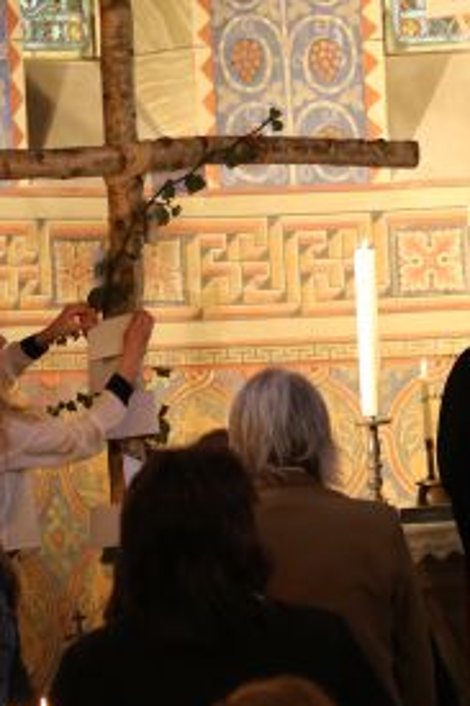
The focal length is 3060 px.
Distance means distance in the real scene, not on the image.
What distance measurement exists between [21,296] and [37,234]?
0.25m

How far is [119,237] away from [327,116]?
3.33 meters

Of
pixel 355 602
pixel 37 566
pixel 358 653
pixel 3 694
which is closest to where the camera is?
pixel 358 653

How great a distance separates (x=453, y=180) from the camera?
1260 centimetres

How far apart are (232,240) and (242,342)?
1.37ft

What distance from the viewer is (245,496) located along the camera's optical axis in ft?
15.0

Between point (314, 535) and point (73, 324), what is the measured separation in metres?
3.29

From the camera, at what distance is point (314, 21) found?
12769 mm

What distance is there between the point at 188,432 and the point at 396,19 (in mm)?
2106

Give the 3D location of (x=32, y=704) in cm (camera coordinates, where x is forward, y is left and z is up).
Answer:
(669, 44, -77)

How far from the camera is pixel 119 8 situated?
32.7ft

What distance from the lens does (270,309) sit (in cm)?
1229

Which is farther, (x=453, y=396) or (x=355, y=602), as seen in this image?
(x=453, y=396)

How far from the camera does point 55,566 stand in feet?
38.4

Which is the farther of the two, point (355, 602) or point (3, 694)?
point (3, 694)

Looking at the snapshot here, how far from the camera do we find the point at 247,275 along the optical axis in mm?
12312

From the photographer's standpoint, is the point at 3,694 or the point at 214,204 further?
the point at 214,204

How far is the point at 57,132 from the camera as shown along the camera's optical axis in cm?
1244

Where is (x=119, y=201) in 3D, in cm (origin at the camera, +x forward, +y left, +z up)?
(965, 37, 48)

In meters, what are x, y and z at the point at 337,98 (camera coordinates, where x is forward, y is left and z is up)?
(12.71, -0.43, 1.06)

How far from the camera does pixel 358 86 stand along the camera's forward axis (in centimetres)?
1275

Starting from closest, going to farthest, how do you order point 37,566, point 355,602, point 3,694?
point 355,602
point 3,694
point 37,566

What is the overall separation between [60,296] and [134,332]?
3.48 metres
